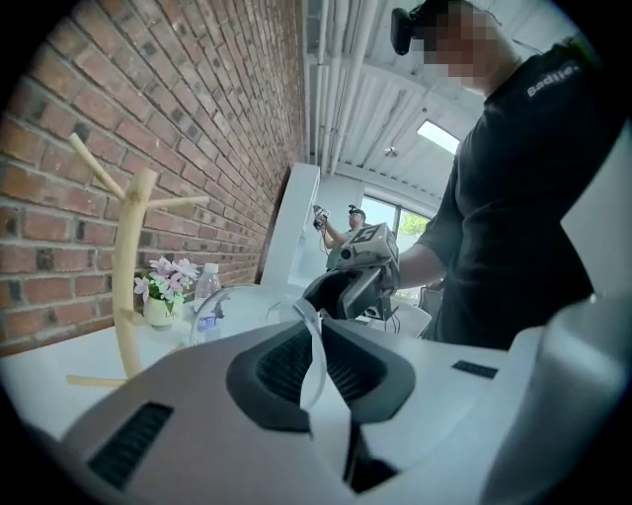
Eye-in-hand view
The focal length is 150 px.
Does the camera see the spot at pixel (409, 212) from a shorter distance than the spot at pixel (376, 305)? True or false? false
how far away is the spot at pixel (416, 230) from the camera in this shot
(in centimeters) 311.8 cm
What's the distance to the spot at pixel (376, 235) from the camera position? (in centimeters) 23.2 cm
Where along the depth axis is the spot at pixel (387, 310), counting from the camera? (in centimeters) 21.9 cm
